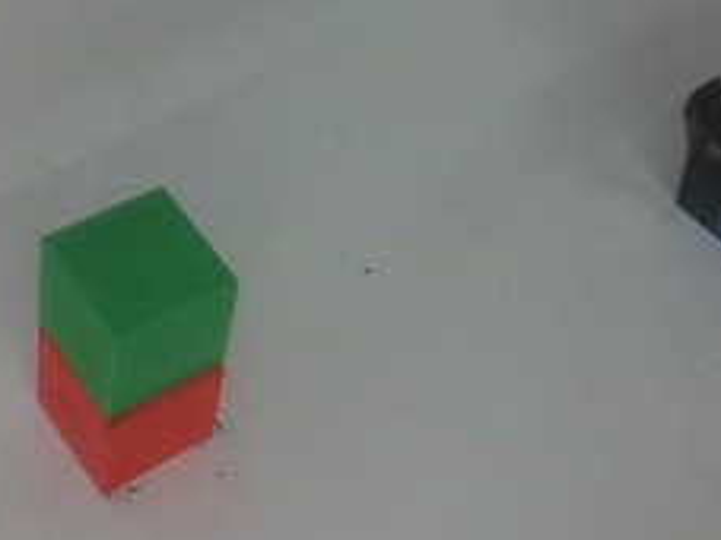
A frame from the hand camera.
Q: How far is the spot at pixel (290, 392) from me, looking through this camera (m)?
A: 0.579 m.
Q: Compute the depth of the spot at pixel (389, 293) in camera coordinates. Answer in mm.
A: 614 mm.
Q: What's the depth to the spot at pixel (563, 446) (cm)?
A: 58.2 cm.
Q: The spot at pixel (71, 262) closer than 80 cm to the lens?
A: Yes.
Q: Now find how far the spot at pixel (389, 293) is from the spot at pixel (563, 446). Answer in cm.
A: 9.7 cm.
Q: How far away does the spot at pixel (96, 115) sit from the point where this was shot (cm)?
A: 65.3 cm.
